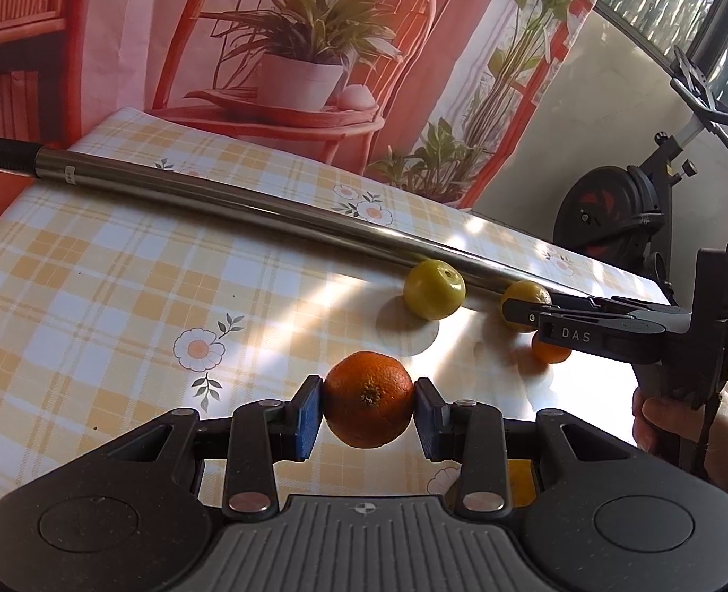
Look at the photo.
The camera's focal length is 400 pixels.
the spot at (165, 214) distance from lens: 28.2 cm
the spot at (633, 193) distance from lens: 106.5 cm
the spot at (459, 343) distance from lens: 30.4 cm
